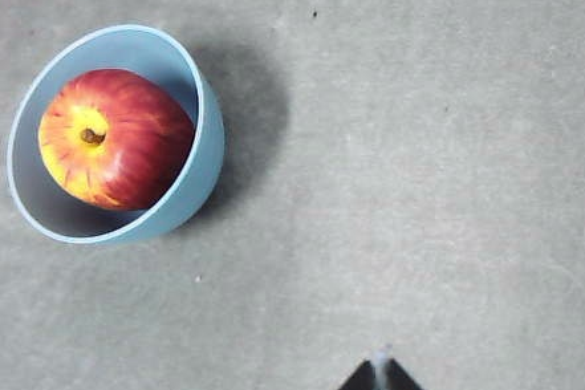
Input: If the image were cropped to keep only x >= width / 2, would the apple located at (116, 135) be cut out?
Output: yes
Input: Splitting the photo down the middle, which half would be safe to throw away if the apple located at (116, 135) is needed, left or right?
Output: right
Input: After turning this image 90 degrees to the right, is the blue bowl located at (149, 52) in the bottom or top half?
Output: top
